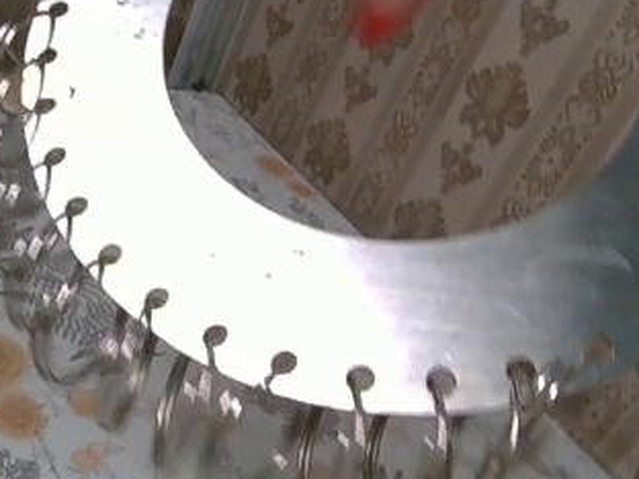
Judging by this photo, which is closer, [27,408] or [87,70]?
[87,70]

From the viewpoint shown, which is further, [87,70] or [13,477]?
[13,477]

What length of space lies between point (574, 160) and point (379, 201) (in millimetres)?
196

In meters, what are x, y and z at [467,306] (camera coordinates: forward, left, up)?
(0.122, -0.022, -0.010)

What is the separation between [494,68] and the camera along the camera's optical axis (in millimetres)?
685

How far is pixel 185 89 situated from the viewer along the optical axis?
3.074ft

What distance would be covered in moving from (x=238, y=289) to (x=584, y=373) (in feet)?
0.17

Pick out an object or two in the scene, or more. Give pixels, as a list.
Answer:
- keyring (437, 299)

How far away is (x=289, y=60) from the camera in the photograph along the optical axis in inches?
33.76

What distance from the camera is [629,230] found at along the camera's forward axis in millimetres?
126

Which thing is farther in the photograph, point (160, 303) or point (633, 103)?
point (633, 103)

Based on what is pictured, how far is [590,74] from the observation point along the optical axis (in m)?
0.63

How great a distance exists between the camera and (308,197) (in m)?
0.76

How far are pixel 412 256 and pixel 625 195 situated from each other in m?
0.03

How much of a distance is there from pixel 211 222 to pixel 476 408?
0.05 meters

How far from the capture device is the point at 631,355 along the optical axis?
119 millimetres

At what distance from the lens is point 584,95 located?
630 mm

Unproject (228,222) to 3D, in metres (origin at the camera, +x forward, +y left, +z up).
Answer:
(0.128, 0.015, 0.003)
